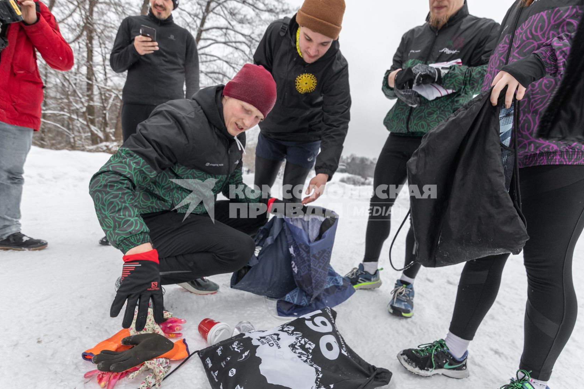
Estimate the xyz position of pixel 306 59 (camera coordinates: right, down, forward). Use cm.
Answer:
(10, -91, 212)

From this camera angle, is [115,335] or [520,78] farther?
[115,335]

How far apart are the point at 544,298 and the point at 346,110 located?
160cm

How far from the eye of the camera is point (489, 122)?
1.15m

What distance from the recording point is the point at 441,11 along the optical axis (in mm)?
1912

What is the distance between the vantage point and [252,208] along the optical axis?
210 cm

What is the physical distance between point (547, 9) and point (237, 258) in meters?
1.68

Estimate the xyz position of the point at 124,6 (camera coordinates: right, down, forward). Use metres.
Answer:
(-4.24, -4.76, 8.19)

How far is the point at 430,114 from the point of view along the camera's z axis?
1893mm

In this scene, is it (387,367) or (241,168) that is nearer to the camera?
(387,367)

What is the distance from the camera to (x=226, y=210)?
2072 millimetres

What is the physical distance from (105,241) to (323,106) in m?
2.00

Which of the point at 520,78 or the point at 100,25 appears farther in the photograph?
the point at 100,25

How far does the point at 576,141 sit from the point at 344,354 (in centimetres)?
106

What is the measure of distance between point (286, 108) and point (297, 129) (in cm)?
17

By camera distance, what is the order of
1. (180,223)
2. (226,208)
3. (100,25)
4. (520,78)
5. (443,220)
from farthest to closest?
(100,25) → (226,208) → (180,223) → (443,220) → (520,78)

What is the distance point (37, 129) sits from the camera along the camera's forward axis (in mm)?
2287

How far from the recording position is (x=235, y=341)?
4.19 feet

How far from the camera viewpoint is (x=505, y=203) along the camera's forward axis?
42.0 inches

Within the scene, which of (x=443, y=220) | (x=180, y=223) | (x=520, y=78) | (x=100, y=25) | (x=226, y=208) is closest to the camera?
(x=520, y=78)

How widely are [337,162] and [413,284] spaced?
1.10 metres

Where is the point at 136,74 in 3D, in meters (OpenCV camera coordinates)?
(-1.29, -0.99, 2.66)

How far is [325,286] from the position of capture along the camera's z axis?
1822 mm
